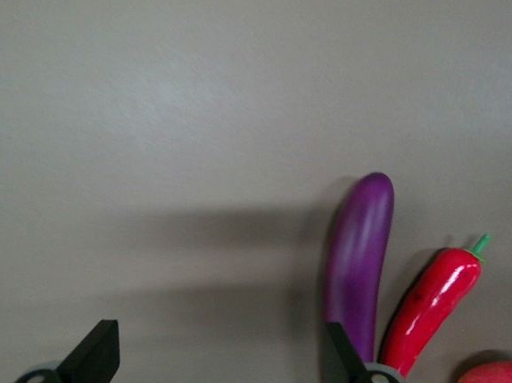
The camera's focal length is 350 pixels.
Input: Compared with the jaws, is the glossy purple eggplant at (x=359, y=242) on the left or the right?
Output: right
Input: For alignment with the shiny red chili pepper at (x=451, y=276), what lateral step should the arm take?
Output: right: 16.6 cm
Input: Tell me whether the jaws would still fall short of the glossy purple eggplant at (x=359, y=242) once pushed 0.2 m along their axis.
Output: no
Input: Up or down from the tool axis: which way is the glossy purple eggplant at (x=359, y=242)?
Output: up
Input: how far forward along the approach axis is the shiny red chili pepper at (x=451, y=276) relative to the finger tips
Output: 9.3 cm
